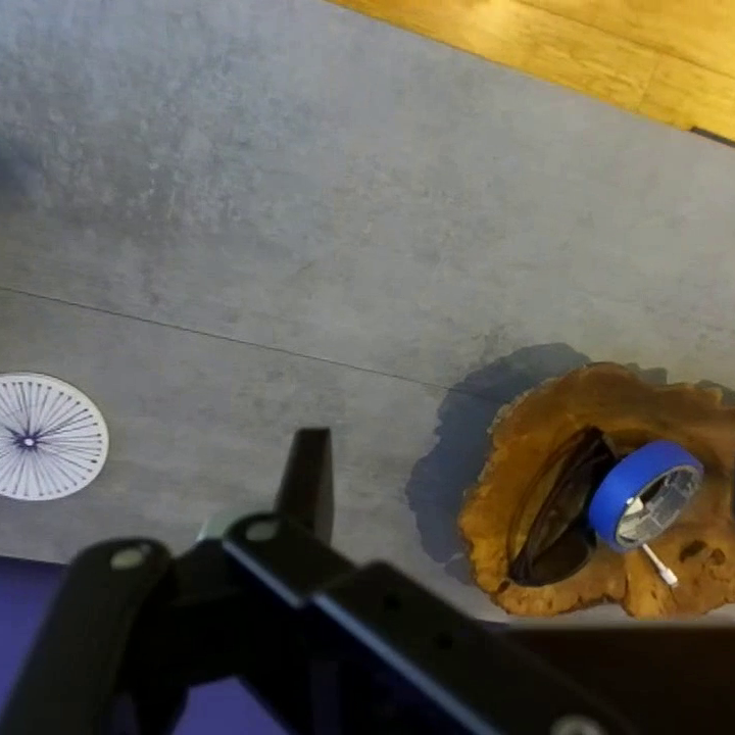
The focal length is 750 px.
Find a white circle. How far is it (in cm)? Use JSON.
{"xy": [26, 425], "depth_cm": 52.1}
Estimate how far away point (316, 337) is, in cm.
52.8
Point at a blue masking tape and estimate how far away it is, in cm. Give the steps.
Location: (660, 462)
Edge pixels: (600, 537), (686, 451)
Apparent size = √((686 − 600)² + (537 − 451)²) = 122 px
True size ≈ 9.2 cm
Depth = focal length × true size / apparent size = 750 × 9.2 / 122 = 56.6 cm
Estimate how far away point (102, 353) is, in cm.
51.1
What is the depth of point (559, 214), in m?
0.511
